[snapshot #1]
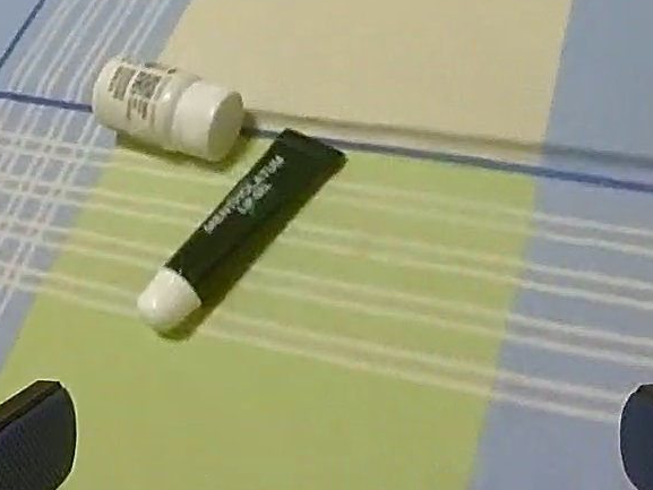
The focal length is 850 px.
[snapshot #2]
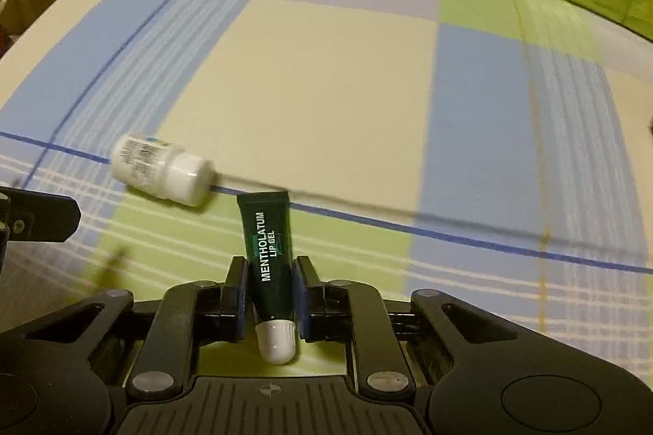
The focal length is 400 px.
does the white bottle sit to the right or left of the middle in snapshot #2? left
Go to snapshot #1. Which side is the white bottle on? left
